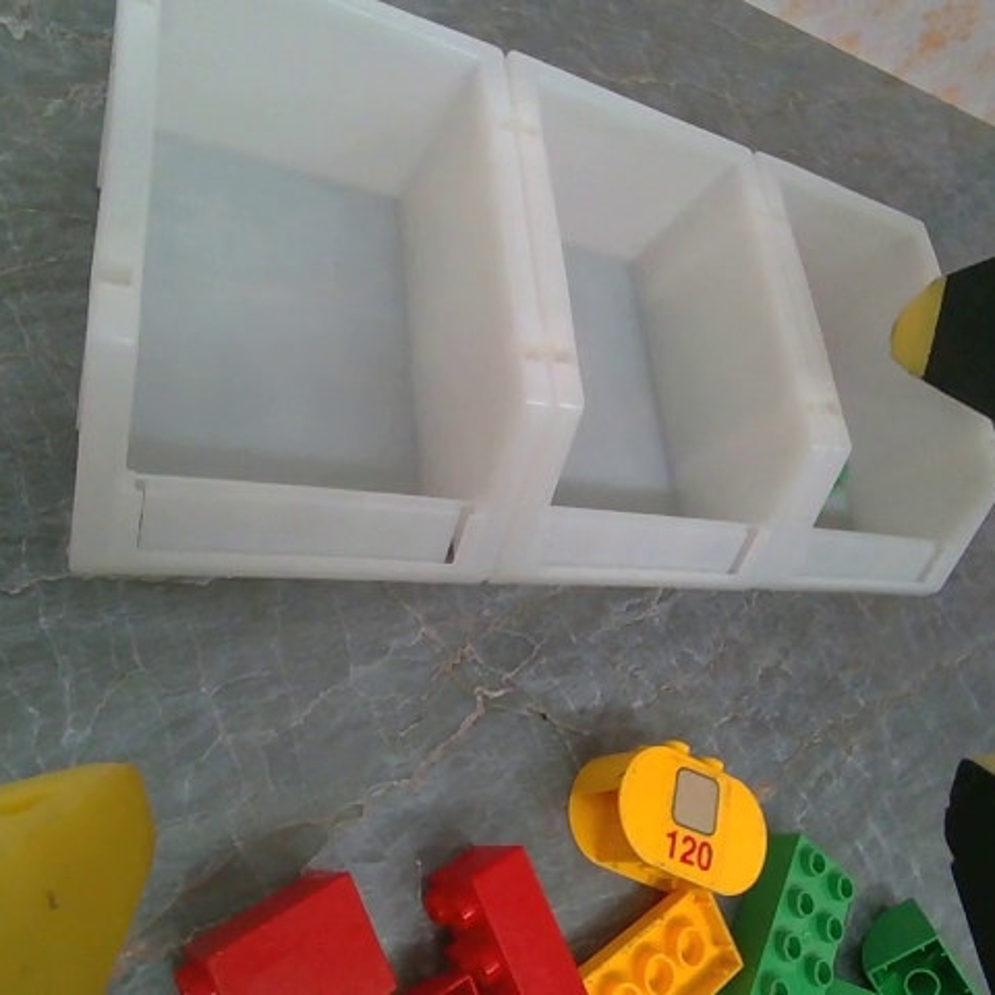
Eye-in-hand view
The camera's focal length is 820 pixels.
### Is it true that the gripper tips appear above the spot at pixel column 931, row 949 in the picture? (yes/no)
Yes.

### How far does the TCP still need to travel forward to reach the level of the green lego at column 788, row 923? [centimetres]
About 12.7 centimetres.

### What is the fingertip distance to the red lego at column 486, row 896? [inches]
Estimated at 6.1 inches.

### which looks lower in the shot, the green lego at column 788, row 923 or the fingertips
In the shot, the green lego at column 788, row 923 appears lower than the fingertips.

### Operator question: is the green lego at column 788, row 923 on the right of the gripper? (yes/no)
Yes.

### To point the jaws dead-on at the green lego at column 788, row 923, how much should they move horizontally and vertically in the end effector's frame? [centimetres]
It's 8.9 centimetres to the right and 19.1 centimetres down in the gripper's frame.

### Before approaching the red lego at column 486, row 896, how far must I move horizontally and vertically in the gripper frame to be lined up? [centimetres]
The alignment correction needed for the red lego at column 486, row 896 in the end effector's frame is 1.6 centimetres to the left and 12.7 centimetres down.

